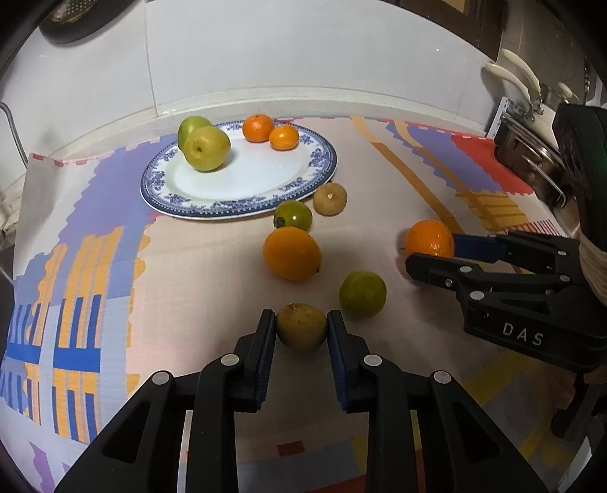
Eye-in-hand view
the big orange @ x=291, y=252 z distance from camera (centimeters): 14
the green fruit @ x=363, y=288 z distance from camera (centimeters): 13
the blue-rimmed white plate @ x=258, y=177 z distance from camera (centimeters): 22
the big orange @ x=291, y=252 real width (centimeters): 3
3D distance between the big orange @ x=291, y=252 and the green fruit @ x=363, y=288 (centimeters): 5
